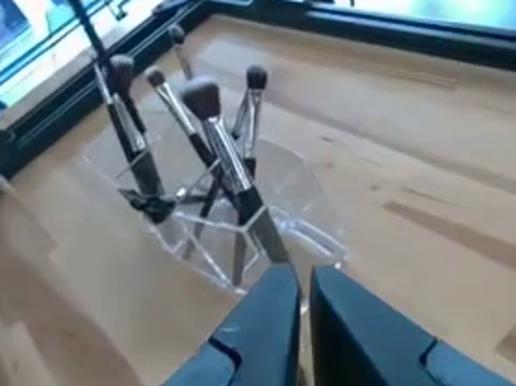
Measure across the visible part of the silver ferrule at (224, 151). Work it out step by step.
True span ≈ 4.4 cm
Endpoints: (210, 119), (242, 192)
Span in pixels = √((242 - 210)² + (192 - 119)²) = 80 px
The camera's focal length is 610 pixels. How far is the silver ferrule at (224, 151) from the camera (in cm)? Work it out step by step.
Depth = focal length · true span / span in pixels = 610 · 4.4 / 80 = 33.5 cm
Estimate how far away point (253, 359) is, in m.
0.069
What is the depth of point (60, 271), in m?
0.475
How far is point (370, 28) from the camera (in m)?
0.511
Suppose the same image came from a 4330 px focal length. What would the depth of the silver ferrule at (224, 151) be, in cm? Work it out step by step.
Depth = focal length · true span / span in pixels = 4330 · 4.4 / 80 = 238.2 cm
